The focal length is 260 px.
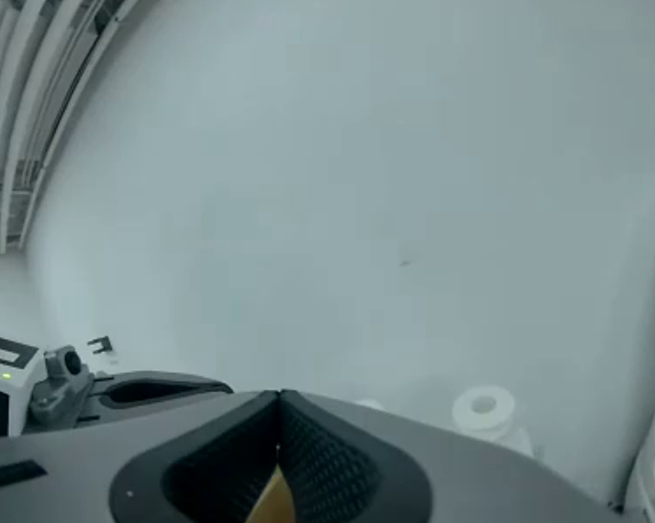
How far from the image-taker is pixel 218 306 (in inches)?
32.88

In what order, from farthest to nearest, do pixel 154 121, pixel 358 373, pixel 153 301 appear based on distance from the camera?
pixel 153 301, pixel 154 121, pixel 358 373

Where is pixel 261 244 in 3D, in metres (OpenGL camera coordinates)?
(-0.187, 0.051, -0.738)

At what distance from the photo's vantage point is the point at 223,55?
69.8cm

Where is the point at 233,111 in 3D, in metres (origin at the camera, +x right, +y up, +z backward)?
(-0.275, 0.466, -0.713)

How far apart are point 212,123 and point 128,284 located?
863mm

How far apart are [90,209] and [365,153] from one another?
59.61 inches

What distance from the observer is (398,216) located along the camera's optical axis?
0.599m

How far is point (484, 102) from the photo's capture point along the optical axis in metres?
0.496

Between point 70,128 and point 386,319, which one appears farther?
point 70,128

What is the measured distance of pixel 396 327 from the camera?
24.93 inches

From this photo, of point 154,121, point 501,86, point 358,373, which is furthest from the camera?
point 154,121

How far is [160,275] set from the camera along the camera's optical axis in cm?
93.5

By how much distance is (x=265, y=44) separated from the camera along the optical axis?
0.644 m

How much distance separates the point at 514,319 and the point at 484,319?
68mm

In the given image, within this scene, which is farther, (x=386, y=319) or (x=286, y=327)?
(x=286, y=327)

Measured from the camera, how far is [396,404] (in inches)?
25.87

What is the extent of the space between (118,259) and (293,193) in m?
1.022

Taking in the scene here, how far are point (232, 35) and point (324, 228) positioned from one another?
2.375 ft

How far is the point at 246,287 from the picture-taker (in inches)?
30.68

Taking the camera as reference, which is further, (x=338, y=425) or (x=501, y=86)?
(x=501, y=86)

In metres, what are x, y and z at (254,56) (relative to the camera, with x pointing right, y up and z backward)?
(-0.200, 0.624, -0.662)

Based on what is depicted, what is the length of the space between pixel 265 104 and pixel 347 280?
54.3 centimetres
